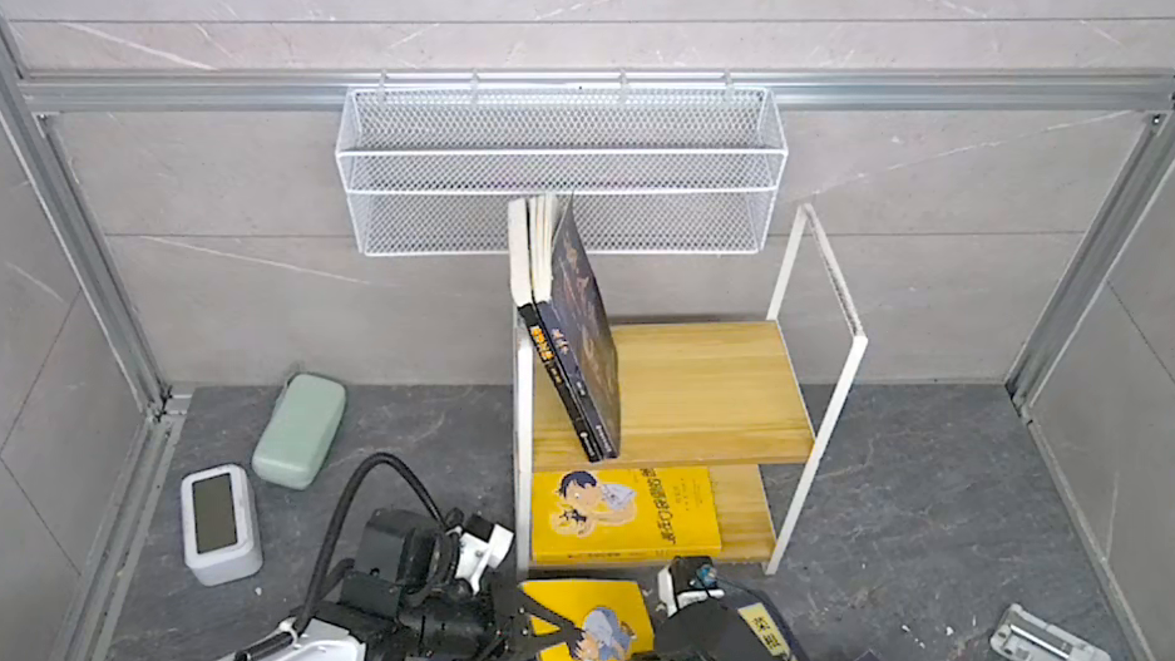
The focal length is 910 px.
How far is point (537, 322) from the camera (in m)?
0.74
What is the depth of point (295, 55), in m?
0.92
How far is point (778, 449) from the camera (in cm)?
90.1
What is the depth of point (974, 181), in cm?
104.5
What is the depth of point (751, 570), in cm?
105.5
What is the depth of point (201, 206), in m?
1.06
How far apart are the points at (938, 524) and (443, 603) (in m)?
0.64
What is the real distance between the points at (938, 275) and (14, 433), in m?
1.08
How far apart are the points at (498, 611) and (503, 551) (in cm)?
9.2
